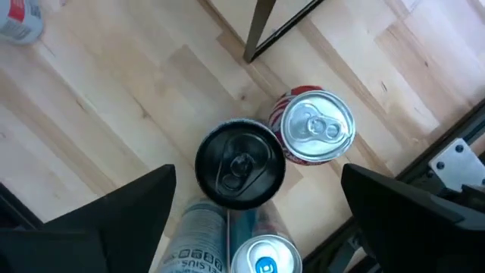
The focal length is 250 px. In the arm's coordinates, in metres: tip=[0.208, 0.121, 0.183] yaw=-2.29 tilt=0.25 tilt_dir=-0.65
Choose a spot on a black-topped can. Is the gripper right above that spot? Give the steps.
Black-topped can: at (240, 162)
Spot straight below the gripper: (260, 158)
Gap right in the picture ≈ -0.011 m
Gap up in the picture ≈ -0.002 m
Picture right, in the arm's axes = (cos(yaw), sin(yaw)) = (cos(-2.29), sin(-2.29)) = (-0.659, -0.752)
Picture up, in the arm's axes = (-sin(yaw), cos(yaw)) = (0.752, -0.659)
Move = gap right × picture right + gap up × picture up = -0.011 × (-0.659, -0.752) + (-0.002) × (0.752, -0.659) = (0.006, 0.010) m
New position = tip + move = (0.208, 0.121) + (0.006, 0.010) = (0.214, 0.131) m
Length of the move = √(0.006² + 0.010²) = 0.012 m
Lined up (within 0.02 m)? 0.012 < 0.02, so yes
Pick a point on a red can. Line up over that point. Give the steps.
Red can: at (317, 126)
Spot straight below the gripper: (260, 158)
Gap right in the picture ≈ 0.043 m
Gap up in the picture ≈ 0.018 m
Picture right, in the arm's axes = (cos(yaw), sin(yaw)) = (cos(-2.29), sin(-2.29)) = (-0.659, -0.752)
Picture up, in the arm's axes = (-sin(yaw), cos(yaw)) = (0.752, -0.659)
Move = gap right × picture right + gap up × picture up = 0.043 × (-0.659, -0.752) + 0.018 × (0.752, -0.659) = (-0.015, -0.044) m
New position = tip + move = (0.208, 0.121) + (-0.015, -0.044) = (0.193, 0.077) m
Length of the move = √((-0.015)² + (-0.044)²) = 0.046 m
Already lined up (within 0.02 m)? 0.046 ≥ 0.02, so no
